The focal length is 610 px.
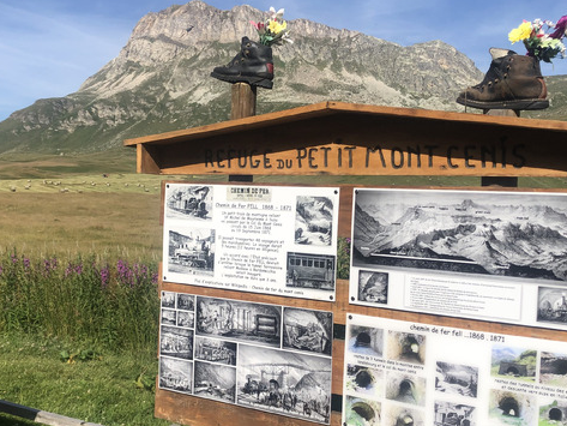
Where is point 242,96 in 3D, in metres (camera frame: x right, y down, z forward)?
(-0.34, -0.95, 5.04)

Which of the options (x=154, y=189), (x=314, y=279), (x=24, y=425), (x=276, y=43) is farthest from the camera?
(x=154, y=189)

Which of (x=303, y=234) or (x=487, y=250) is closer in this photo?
(x=487, y=250)

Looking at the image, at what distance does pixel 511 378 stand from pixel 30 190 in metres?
75.1

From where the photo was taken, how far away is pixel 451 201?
12.0 feet

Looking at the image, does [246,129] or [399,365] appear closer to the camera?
[399,365]

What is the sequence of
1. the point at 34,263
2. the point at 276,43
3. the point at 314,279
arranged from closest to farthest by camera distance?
1. the point at 314,279
2. the point at 276,43
3. the point at 34,263

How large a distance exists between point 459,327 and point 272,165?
1769 millimetres

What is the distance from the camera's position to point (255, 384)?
4400 mm

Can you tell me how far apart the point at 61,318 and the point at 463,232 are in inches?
359

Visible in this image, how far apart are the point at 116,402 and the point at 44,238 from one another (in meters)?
24.5

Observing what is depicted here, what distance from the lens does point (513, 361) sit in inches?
135

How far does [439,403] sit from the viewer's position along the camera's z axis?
365 centimetres

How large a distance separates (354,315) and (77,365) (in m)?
6.68

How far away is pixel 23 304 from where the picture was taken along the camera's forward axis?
36.9 ft

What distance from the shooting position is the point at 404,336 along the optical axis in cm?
377

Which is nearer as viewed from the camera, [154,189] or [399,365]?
[399,365]

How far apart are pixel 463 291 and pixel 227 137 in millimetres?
2146

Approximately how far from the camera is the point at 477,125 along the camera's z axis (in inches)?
146

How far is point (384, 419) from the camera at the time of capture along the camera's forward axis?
152 inches

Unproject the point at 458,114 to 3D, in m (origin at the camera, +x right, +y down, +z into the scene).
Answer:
(1.00, -0.56, 3.55)

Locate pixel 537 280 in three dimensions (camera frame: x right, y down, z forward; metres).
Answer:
(1.41, 0.37, 3.40)

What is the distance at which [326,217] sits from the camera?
414 centimetres
